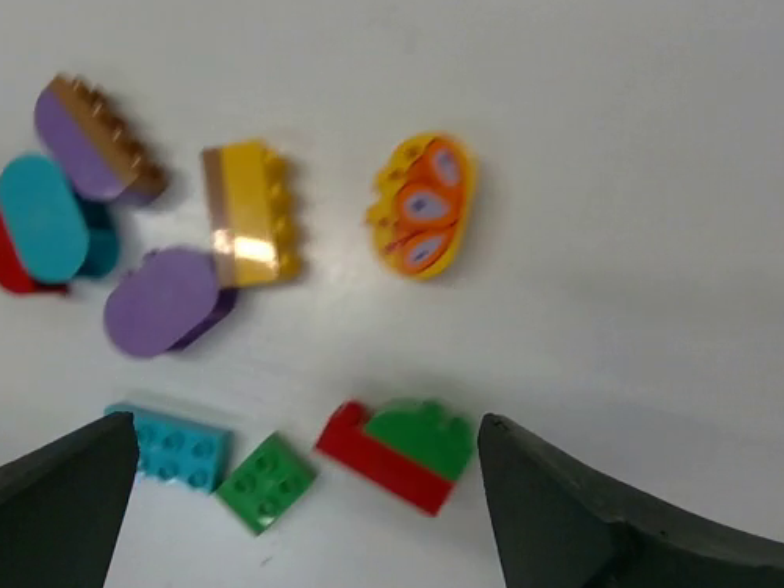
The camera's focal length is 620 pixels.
What is the lateral distance, with direction, from the gripper tips to the yellow brick at column 249, row 211? 1.2 inches to the left
Do we move right or left to line up with the cyan rectangular brick at column 172, row 444? left
Is the small green brick at column 265, row 482 inside 4.5 inches of the manipulator's finger tips? no
